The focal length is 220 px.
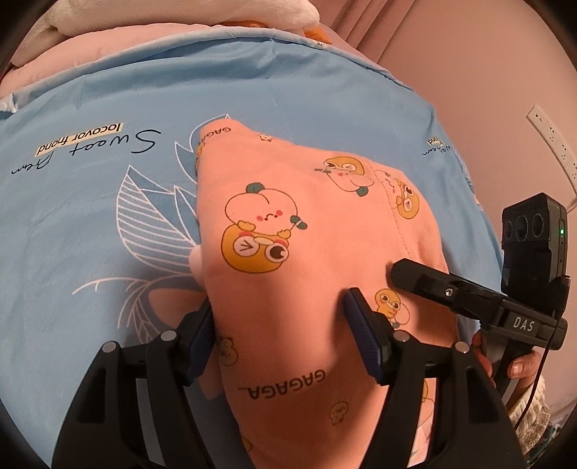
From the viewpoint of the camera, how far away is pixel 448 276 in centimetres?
10.9

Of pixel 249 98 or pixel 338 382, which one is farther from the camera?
pixel 249 98

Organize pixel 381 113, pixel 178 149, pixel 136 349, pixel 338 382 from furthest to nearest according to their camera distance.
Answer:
pixel 381 113, pixel 178 149, pixel 338 382, pixel 136 349

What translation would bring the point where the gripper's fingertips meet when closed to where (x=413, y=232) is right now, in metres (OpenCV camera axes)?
(0.096, -0.038, 0.022)

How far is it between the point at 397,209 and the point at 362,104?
24.0 centimetres

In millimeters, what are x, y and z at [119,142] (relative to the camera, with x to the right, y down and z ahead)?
(-142, -78, 133)

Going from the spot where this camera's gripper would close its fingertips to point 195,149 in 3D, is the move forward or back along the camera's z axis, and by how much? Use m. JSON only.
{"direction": "forward", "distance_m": 0.029}

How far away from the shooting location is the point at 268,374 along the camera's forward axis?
0.277ft

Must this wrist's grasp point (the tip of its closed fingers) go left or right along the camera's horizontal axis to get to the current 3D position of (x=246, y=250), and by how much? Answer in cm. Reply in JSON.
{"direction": "left", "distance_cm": 2.0}

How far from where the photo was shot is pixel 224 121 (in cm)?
14.9

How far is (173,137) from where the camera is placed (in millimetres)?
157

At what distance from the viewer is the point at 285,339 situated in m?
0.092

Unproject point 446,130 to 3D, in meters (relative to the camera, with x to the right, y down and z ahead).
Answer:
(0.741, -0.497, 0.756)

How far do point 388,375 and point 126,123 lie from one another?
0.836 feet

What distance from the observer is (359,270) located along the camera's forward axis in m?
0.124

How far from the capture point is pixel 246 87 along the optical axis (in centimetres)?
22.4

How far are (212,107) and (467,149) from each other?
1.031 metres

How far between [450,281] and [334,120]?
0.772 ft

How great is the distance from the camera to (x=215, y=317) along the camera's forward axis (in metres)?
0.093

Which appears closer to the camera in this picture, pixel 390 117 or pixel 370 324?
pixel 370 324

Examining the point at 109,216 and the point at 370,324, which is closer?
the point at 370,324

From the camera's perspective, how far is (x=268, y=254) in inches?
4.23

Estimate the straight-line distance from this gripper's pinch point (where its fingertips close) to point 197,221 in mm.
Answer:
73

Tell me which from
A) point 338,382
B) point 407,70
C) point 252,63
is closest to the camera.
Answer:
point 338,382

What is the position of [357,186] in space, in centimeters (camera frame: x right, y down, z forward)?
(4.8, -3.5, 14.9)

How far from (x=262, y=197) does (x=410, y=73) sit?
4.254 ft
